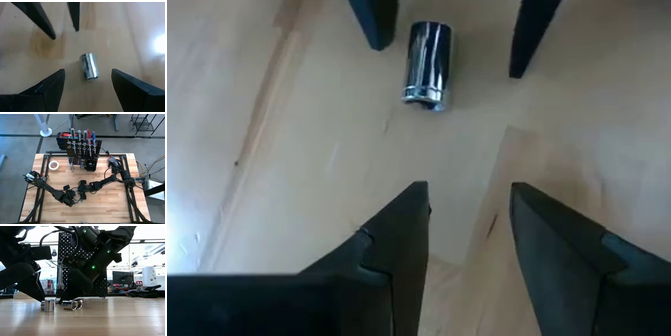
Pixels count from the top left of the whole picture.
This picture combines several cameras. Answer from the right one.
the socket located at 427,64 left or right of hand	left
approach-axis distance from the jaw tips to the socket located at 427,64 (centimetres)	3
